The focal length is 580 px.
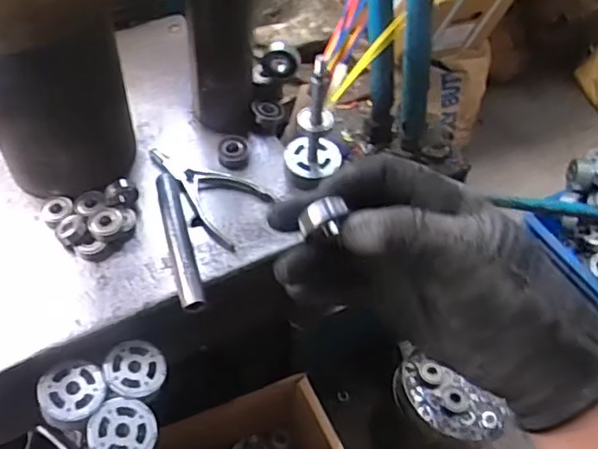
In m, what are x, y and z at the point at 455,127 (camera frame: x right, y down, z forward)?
(0.295, -0.188, 1.157)

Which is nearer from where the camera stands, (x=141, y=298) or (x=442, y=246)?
(x=442, y=246)

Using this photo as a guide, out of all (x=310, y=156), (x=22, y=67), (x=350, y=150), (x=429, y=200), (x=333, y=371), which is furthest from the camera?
(x=333, y=371)

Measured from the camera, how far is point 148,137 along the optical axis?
1.934 feet

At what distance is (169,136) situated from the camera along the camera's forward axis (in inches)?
23.02

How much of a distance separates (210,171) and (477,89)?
75.8 cm

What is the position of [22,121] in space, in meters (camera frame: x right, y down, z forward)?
(-0.229, -0.085, 0.446)

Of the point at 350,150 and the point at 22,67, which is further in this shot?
the point at 350,150

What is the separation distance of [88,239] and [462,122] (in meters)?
0.872

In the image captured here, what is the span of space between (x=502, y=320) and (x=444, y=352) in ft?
0.151

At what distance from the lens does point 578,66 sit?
4.622ft

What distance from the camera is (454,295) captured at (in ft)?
0.946

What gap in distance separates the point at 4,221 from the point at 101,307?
148 millimetres

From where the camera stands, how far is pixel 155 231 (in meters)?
0.517

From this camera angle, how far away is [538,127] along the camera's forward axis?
4.250 feet

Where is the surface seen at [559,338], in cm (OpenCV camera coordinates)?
(11.6, 5.1, 28.6)

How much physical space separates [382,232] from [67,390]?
302 millimetres

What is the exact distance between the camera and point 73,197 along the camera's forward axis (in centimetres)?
52.1

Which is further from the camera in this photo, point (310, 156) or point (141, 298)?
point (310, 156)

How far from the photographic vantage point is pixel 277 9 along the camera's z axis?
0.933 metres

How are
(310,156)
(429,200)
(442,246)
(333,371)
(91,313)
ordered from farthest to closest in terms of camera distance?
(333,371), (310,156), (91,313), (429,200), (442,246)

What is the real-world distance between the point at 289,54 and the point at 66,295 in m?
0.321

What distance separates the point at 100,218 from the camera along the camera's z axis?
49.8 centimetres
